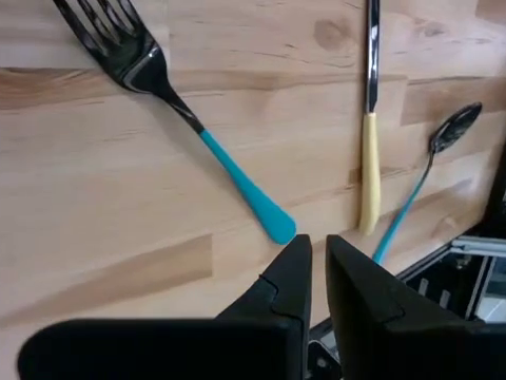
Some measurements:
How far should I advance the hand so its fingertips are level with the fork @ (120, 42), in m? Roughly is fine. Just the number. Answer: 0.06
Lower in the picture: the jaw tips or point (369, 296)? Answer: point (369, 296)
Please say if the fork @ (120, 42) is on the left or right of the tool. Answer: left
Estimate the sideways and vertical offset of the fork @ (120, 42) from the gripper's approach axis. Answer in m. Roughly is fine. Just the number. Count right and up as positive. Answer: (-0.08, 0.07)
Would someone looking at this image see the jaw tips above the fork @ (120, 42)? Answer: no
